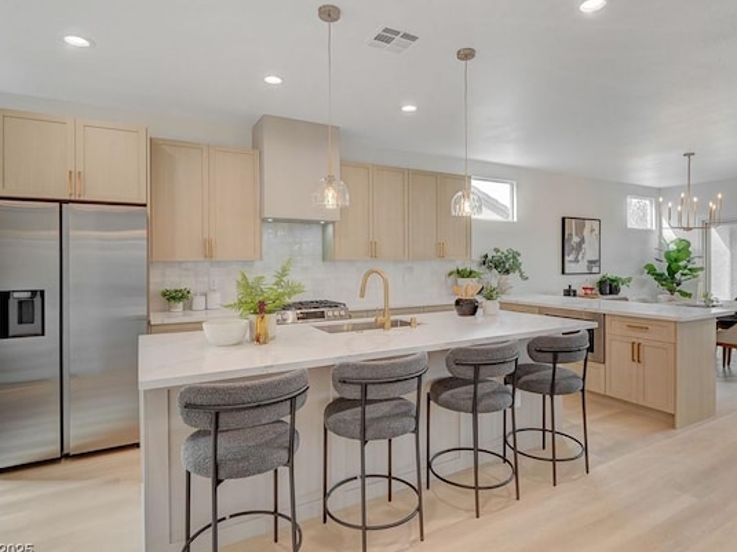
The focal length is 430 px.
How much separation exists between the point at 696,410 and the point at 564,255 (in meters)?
3.44

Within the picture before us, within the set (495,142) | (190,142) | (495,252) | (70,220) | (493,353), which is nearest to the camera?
(493,353)

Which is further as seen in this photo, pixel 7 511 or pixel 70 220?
pixel 70 220

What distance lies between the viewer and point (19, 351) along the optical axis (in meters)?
3.15

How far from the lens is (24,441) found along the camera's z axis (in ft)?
10.4

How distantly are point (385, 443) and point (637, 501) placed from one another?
1477 mm

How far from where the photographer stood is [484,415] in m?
2.94

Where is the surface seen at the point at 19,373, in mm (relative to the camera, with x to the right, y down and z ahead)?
(-2387, 672, 3162)

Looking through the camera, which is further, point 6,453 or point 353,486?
point 6,453

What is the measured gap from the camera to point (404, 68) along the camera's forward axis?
3.04 meters

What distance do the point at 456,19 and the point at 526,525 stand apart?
9.09 ft

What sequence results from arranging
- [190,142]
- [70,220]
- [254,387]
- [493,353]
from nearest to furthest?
[254,387], [493,353], [70,220], [190,142]

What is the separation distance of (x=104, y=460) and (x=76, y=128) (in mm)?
2454

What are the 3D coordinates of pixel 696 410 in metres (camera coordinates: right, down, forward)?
(2.82, 1.16, 3.56)

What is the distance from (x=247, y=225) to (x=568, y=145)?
3.72 metres

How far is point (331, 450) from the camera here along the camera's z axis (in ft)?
7.99

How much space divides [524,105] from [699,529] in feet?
10.6

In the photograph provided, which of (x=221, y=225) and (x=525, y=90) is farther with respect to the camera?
(x=221, y=225)

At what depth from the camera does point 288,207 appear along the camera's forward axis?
4.22 meters

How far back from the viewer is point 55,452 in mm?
3246

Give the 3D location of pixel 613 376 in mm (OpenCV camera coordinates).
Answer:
(2309, 944, 3943)

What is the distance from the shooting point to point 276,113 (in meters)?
4.05

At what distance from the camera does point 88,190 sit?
3.45 metres
